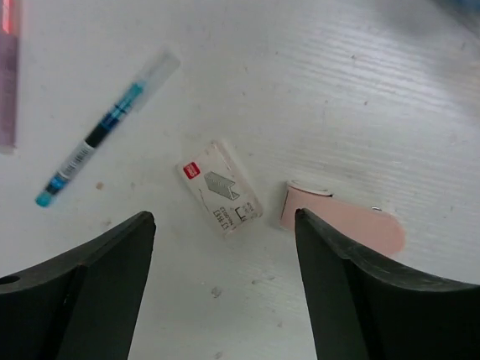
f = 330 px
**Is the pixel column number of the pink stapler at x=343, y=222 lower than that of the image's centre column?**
No.

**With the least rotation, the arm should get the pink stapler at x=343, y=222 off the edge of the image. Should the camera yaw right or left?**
Left.

